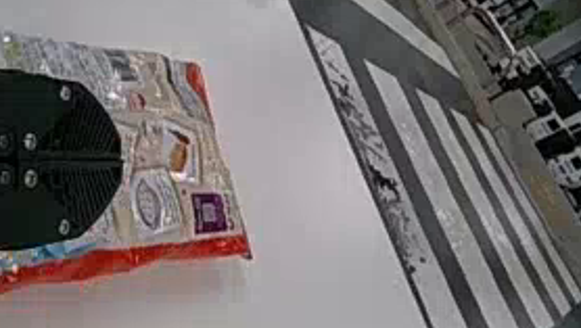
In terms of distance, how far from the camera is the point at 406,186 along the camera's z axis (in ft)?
9.474

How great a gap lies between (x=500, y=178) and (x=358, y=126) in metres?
3.070

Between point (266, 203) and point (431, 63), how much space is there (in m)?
5.380

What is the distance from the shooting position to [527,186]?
613.9 cm

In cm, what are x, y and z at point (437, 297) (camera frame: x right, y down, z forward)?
(77.4, 70.7, 245.5)

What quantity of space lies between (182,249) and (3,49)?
0.498 ft

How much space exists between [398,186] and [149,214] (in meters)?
2.630

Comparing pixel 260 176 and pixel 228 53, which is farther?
pixel 228 53

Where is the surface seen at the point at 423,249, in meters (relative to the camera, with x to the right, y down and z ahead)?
(0.740, 0.481, 2.604)

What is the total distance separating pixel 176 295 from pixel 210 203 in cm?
6.6

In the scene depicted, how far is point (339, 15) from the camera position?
361.2 centimetres

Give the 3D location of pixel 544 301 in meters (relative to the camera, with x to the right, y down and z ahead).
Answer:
(2.164, 1.180, 4.017)

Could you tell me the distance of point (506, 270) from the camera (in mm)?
3635

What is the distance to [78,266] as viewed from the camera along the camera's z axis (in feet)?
0.773

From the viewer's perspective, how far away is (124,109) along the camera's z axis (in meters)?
0.271

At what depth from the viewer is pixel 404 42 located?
485.8 centimetres

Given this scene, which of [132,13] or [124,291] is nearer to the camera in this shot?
[124,291]

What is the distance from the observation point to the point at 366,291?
0.478 meters

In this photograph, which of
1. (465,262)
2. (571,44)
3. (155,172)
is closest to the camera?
(155,172)

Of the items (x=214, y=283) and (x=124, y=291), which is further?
(x=214, y=283)

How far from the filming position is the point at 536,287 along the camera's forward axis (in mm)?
4014

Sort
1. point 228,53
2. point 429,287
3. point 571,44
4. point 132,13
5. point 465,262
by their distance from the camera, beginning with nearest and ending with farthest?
1. point 132,13
2. point 228,53
3. point 429,287
4. point 465,262
5. point 571,44

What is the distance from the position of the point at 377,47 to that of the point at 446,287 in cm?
220.9
